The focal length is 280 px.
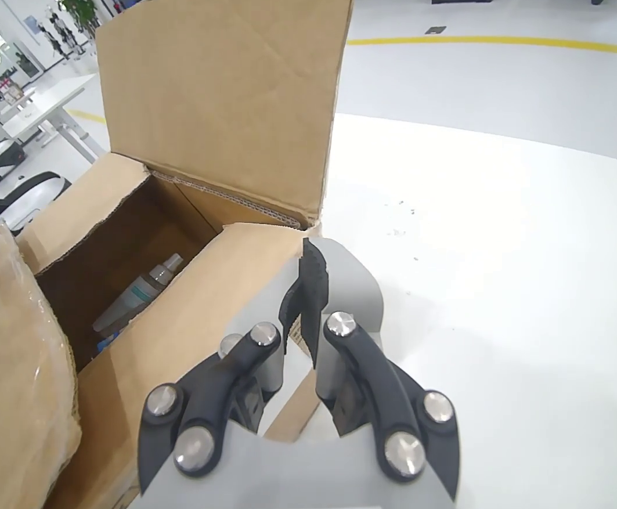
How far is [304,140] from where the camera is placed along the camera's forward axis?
5.36 inches

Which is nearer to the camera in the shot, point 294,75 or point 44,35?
point 294,75

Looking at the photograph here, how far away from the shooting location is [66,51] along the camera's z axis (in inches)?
187.71

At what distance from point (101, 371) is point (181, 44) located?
21.4 centimetres

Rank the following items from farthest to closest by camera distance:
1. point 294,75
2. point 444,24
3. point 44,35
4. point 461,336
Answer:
point 44,35, point 444,24, point 461,336, point 294,75

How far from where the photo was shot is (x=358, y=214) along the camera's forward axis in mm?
347

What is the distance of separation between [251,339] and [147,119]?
0.774 feet

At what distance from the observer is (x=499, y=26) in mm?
1625

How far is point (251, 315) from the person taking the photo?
0.316ft

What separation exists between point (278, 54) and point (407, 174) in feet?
0.865

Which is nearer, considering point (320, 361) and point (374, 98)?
point (320, 361)

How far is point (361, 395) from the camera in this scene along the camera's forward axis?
7.2 cm

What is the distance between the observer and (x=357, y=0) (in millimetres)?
2625

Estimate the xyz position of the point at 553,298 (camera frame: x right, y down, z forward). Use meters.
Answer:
(0.208, 0.037, 0.226)

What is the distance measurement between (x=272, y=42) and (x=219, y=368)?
0.477ft

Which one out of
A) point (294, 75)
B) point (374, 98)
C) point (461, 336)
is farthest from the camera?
point (374, 98)

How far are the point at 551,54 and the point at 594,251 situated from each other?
183.3cm

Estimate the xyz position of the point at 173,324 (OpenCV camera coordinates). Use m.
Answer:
(-0.083, 0.043, 0.167)

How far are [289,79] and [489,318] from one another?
240mm

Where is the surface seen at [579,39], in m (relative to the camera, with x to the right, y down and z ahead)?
(1.466, -1.167, 1.342)

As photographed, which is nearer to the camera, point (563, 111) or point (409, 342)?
point (409, 342)

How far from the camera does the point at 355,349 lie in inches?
3.07

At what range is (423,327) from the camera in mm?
250
